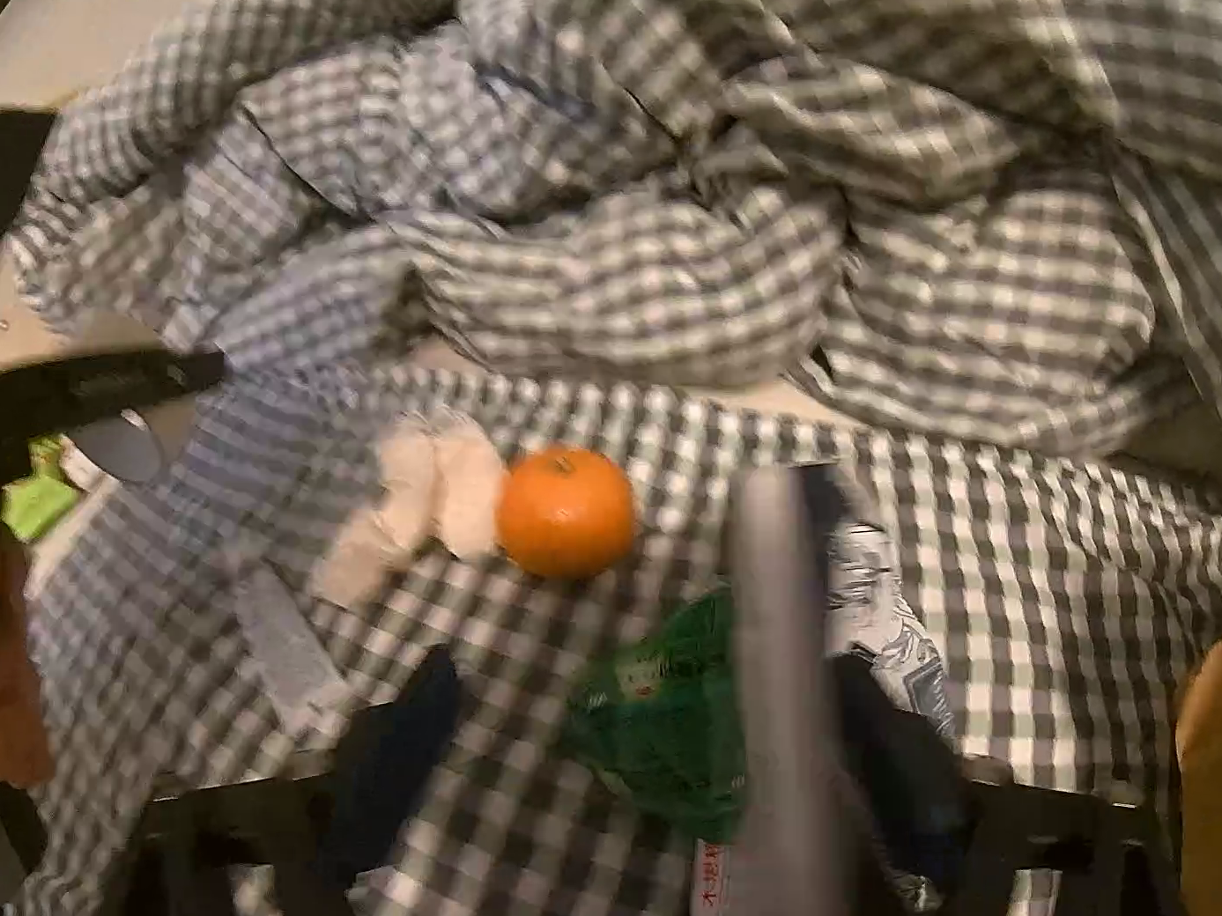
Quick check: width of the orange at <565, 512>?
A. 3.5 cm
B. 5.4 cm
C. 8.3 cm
B
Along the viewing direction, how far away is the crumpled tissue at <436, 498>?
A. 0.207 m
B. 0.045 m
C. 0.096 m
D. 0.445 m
A
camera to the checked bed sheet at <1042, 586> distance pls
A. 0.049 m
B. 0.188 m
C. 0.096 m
B
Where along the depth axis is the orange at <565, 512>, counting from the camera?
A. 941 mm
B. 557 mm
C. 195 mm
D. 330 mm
C
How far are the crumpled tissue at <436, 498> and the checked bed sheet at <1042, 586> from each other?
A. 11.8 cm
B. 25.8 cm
B
